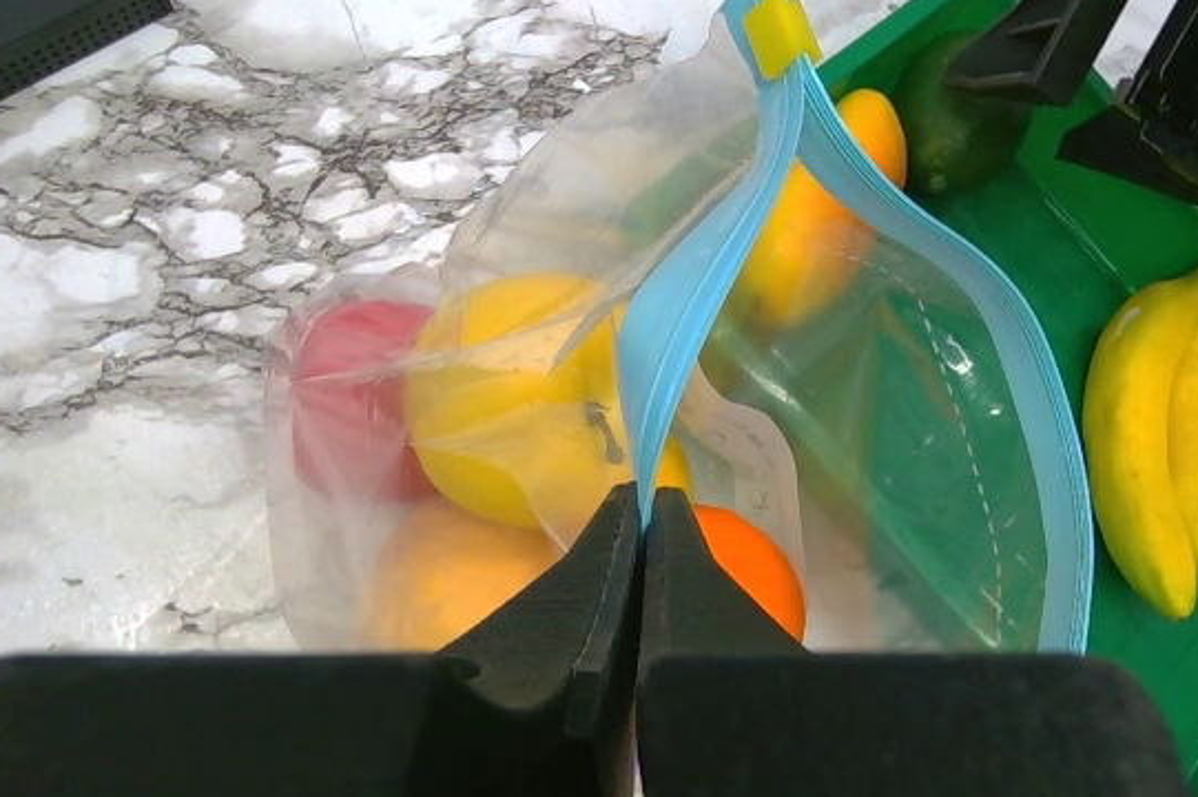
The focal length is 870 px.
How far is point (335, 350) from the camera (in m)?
0.323
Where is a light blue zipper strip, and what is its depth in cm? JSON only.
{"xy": [694, 275], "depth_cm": 13.1}
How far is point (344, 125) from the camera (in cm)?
37.2
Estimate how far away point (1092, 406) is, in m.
0.419
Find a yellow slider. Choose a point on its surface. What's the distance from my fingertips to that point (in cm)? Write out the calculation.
Where the fingertips would meet: pixel (649, 506), depth ≈ 14.9 cm
Yellow slider: pixel (782, 32), depth ≈ 16.0 cm
Forward = object depth - fingertip depth = 16.0 - 14.9 = 1.1 cm
Right of the fingertips ≈ 2.4 cm
Down from the fingertips ≈ -8.6 cm
Distance = sqrt(forward^2 + right^2 + down^2) = sqrt(1.1^2 + 2.4^2 + (-8.6)^2) = 9.0 cm
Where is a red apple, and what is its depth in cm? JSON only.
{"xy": [339, 395], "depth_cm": 32.1}
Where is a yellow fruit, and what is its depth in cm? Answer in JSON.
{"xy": [494, 410], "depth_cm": 24.1}
